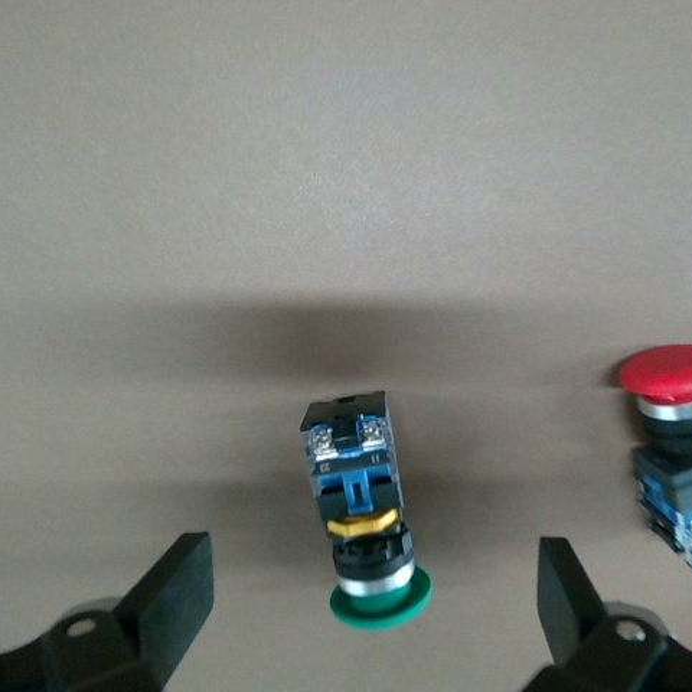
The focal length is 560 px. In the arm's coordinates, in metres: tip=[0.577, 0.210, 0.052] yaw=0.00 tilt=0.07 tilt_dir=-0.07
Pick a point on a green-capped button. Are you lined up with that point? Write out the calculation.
Green-capped button: at (364, 513)
Spot straight below the gripper: (379, 521)
Gap right in the image ≈ -0.005 m
Gap up in the image ≈ 0.002 m
Image right, in the arm's axes = (cos(yaw), sin(yaw)) = (cos(0.00), sin(0.00)) = (1.000, 0.000)
Image up, in the arm's axes = (-sin(yaw), cos(yaw)) = (0.000, 1.000)
Move = gap right × image right + gap up × image up = -0.005 × (1.000, 0.000) + 0.002 × (0.000, 1.000) = (-0.005, 0.002) m
Target = tip + move = (0.577, 0.210) + (-0.005, 0.002) = (0.572, 0.212) m
Distance to move = √((-0.005)² + 0.002²) = 0.005 m
Lined up (within 0.02 m)? 0.005 < 0.02, so yes
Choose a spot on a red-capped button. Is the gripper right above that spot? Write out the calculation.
Red-capped button: at (688, 454)
Spot straight below the gripper: (379, 521)
Gap right in the image ≈ 0.116 m
Gap up in the image ≈ 0.013 m
Image right, in the arm's axes = (cos(yaw), sin(yaw)) = (cos(0.00), sin(0.00)) = (1.000, 0.000)
Image up, in the arm's axes = (-sin(yaw), cos(yaw)) = (0.000, 1.000)
Move = gap right × image right + gap up × image up = 0.116 × (1.000, 0.000) + 0.013 × (0.000, 1.000) = (0.116, 0.013) m
Target = tip + move = (0.577, 0.210) + (0.116, 0.013) = (0.693, 0.223) m
Distance to move = √(0.116² + 0.013²) = 0.117 m
Lined up (within 0.02 m)? 0.117 ≥ 0.02, so no
